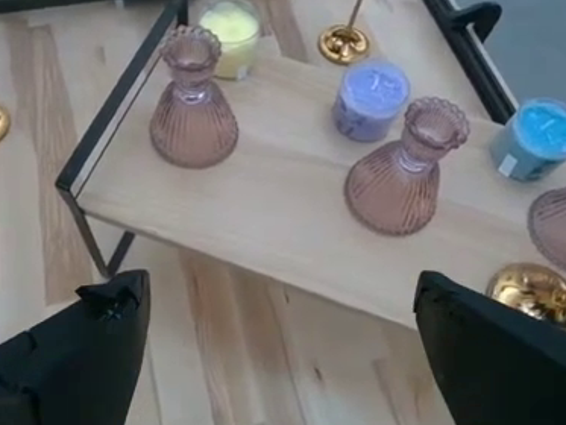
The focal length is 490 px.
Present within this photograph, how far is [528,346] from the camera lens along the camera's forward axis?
74mm

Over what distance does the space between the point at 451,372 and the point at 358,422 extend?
0.385 m

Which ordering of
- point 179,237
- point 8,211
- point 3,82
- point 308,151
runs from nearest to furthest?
point 179,237
point 308,151
point 8,211
point 3,82

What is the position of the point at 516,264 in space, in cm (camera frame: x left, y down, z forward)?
(-16.3, 3.7, 36.0)

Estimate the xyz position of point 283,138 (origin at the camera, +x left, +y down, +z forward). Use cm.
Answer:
(0.1, -5.8, 39.2)

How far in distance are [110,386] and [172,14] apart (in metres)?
0.386

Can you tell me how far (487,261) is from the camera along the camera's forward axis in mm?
366

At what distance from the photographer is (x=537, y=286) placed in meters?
0.348

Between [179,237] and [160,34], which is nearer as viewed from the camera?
[179,237]

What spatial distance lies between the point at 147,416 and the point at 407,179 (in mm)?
295

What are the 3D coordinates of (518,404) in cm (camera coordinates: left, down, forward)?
(-3.5, 2.9, 7.7)

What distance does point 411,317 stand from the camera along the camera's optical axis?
341mm

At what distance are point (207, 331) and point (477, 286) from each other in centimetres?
24.0

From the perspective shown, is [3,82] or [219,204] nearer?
[219,204]

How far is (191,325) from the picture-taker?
0.462 m

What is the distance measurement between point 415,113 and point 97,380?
0.272 m

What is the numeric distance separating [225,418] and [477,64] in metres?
0.517

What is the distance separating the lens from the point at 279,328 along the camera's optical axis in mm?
473

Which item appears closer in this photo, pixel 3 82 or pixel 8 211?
pixel 8 211

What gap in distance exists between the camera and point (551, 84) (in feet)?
6.165

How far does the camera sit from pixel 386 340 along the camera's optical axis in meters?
0.482

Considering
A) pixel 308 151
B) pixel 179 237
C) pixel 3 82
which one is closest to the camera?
pixel 179 237

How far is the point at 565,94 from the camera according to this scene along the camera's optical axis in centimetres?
185.9
